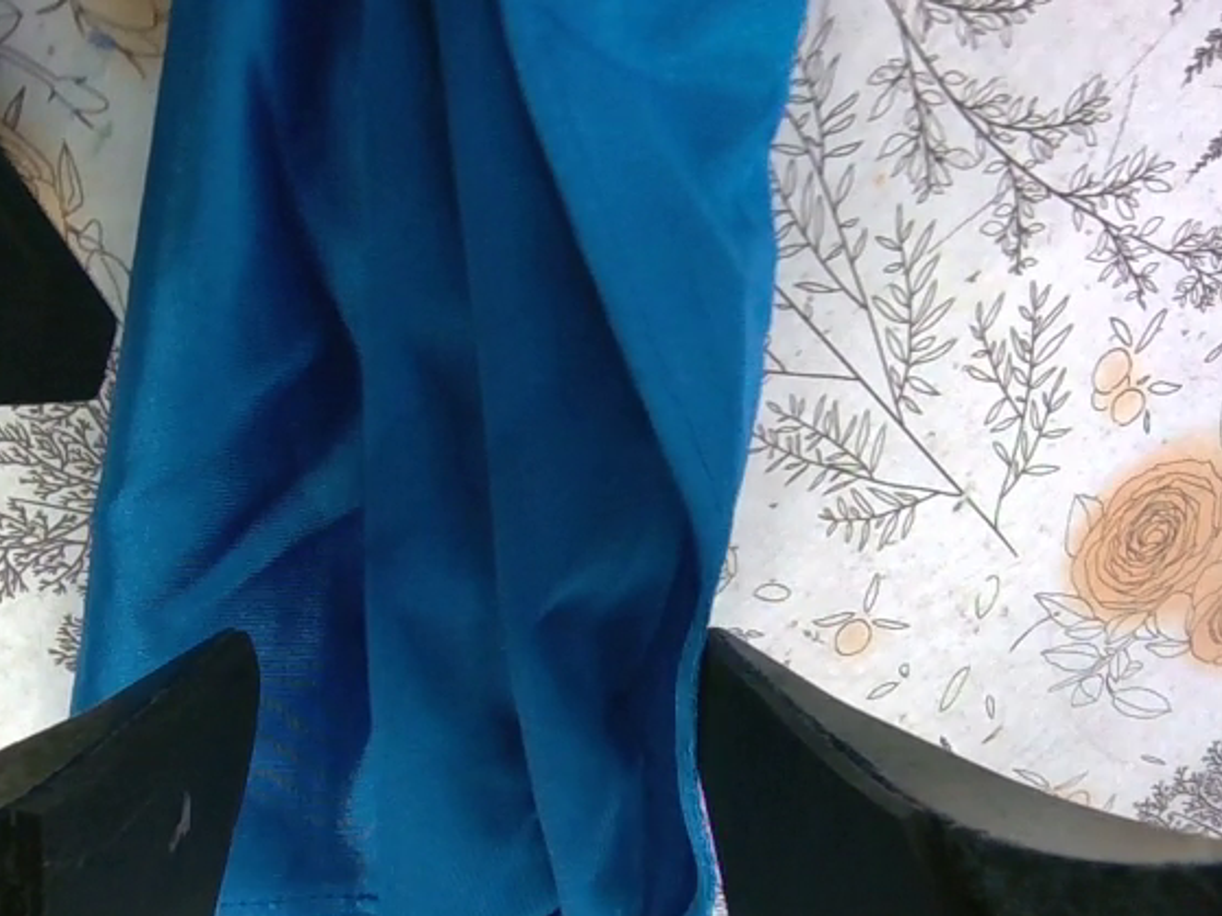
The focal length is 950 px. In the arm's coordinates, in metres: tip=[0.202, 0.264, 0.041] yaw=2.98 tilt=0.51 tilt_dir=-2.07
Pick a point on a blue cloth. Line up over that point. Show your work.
Blue cloth: at (449, 318)
Spot straight below the gripper: (461, 629)
Gap right in the image ≈ 0.000 m
Gap up in the image ≈ 0.049 m
Image right, in the arm's axes = (cos(yaw), sin(yaw)) = (cos(2.98), sin(2.98)) = (-0.987, 0.161)
Image up, in the arm's axes = (-sin(yaw), cos(yaw)) = (-0.161, -0.987)
Move = gap right × image right + gap up × image up = 0.000 × (-0.987, 0.161) + 0.049 × (-0.161, -0.987) = (-0.008, -0.048) m
Goal = tip + move = (0.202, 0.264) + (-0.008, -0.048) = (0.194, 0.216) m
Distance to move = √((-0.008)² + (-0.048)²) = 0.049 m
Lined up already (within 0.02 m)? 0.049 ≥ 0.02, so no
